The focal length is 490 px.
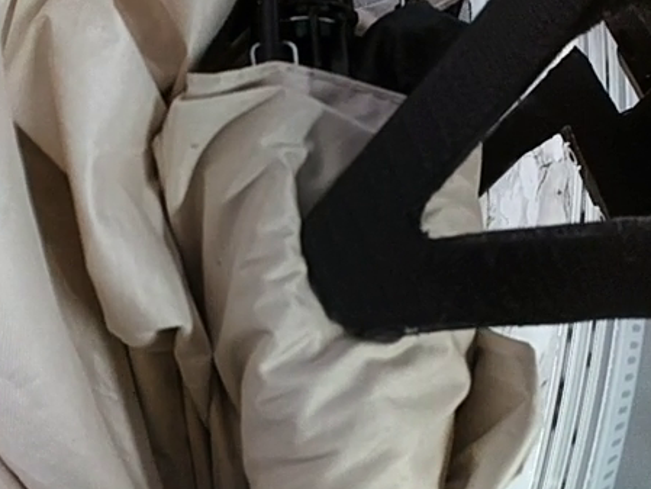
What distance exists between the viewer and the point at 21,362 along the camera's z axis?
0.071 m

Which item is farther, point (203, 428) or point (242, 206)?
point (203, 428)

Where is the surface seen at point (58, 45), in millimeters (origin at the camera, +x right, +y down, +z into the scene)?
(-49, -35, 75)

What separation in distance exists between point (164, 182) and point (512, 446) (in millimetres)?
71

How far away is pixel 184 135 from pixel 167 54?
2.5 centimetres

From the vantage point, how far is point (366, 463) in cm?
5.7

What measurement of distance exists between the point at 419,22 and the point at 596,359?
218 mm

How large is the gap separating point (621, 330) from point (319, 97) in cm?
25.6

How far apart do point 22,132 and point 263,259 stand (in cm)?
5.8

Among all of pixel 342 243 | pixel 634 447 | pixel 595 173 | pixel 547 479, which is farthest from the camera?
pixel 634 447

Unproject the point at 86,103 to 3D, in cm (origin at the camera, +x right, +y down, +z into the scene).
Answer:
(-4.2, -2.4, 7.7)

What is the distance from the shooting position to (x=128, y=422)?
0.298ft

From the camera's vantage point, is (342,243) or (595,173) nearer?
(342,243)

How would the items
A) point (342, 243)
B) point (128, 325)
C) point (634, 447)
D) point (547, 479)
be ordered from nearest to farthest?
point (342, 243) < point (128, 325) < point (547, 479) < point (634, 447)

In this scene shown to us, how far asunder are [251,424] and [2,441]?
51 mm

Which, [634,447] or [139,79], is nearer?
[139,79]

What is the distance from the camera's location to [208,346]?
84mm

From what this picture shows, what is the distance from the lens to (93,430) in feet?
0.265

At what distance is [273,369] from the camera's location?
0.200ft

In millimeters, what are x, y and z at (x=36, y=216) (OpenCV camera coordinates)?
(-55, -5, 82)

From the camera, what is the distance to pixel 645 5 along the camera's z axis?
1.87 inches

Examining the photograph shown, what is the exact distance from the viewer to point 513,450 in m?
0.067

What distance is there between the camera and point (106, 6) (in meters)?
0.080
